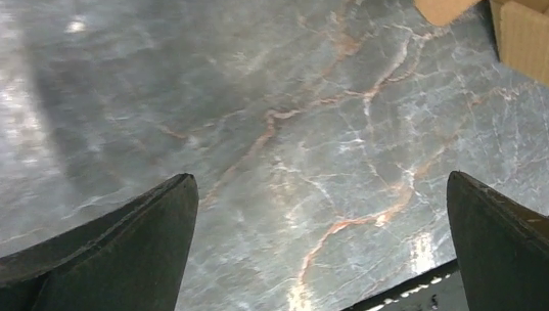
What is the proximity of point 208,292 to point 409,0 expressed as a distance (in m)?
0.163

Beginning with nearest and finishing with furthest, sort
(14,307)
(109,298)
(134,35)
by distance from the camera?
1. (14,307)
2. (109,298)
3. (134,35)

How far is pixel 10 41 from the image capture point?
0.510ft

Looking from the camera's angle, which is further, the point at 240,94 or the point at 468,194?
the point at 240,94

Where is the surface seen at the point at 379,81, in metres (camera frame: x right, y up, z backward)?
(0.050, 0.035, -0.204)

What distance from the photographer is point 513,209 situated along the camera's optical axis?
0.101 metres

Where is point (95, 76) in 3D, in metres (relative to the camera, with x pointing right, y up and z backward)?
(-0.064, 0.029, -0.166)

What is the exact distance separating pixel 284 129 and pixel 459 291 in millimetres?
158

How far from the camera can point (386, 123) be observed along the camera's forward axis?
0.212m

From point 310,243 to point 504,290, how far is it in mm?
125

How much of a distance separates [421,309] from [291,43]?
172mm

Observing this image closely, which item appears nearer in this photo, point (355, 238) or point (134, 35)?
point (134, 35)

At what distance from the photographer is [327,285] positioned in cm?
22.7

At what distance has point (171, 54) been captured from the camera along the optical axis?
0.172 m

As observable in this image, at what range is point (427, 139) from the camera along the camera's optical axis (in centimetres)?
22.3

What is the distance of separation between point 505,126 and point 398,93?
79mm

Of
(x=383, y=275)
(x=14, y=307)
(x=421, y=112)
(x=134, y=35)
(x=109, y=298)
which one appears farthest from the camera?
(x=383, y=275)

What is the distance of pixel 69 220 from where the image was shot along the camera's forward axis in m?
0.178

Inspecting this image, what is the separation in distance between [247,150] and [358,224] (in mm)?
72

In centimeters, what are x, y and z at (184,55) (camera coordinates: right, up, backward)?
(-3.4, 3.9, -17.4)

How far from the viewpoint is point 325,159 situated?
0.678 ft

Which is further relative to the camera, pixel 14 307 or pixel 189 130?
pixel 189 130

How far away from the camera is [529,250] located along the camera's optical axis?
0.084 meters
